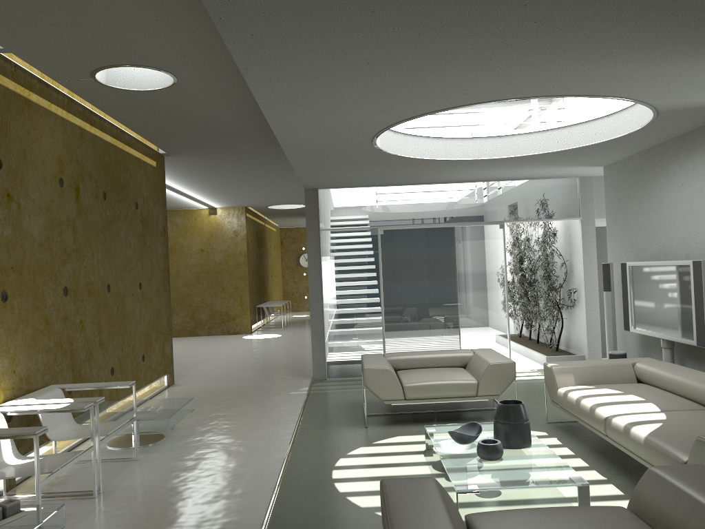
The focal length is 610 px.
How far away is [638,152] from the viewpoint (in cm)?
688

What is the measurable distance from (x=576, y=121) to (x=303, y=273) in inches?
709

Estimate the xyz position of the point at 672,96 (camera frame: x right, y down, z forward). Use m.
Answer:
(2.39, -1.25, 4.54)

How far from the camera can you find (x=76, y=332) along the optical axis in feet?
19.0

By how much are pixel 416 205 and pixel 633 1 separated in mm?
5859

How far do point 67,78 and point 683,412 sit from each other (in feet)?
18.3

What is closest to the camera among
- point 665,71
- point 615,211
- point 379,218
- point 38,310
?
point 665,71

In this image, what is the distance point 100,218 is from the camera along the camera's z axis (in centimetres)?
645

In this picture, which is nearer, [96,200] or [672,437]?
[672,437]

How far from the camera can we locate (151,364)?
7.89 meters

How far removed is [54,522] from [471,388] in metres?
3.77

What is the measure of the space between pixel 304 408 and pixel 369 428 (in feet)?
3.87

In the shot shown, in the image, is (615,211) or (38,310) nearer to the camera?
(38,310)

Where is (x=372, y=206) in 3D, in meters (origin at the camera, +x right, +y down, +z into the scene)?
(0.28, -0.81, 8.65)

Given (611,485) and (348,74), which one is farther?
(611,485)

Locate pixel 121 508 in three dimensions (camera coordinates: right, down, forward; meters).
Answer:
(-1.55, 1.63, 4.09)

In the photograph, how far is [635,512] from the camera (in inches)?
106

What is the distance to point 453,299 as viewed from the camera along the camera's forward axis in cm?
860

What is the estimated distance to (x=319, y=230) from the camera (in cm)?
864

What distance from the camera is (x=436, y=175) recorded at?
791 cm

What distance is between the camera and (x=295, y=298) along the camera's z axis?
2370cm

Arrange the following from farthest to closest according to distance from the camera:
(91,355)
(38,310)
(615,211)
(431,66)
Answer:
(615,211) → (91,355) → (38,310) → (431,66)

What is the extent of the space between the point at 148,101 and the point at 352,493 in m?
4.25
